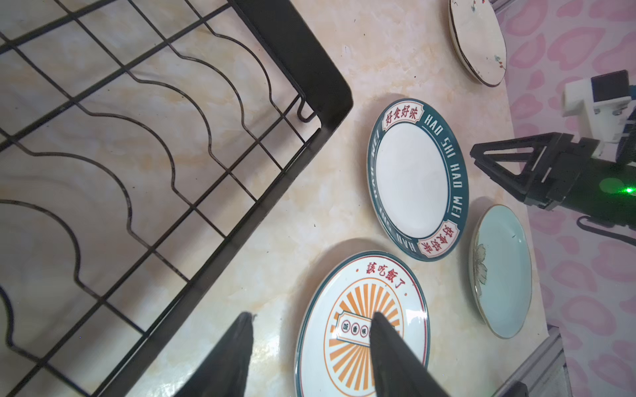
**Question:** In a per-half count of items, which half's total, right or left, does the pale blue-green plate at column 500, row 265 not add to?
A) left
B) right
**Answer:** A)

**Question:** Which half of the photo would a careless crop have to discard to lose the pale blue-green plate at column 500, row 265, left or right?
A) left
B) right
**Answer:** B)

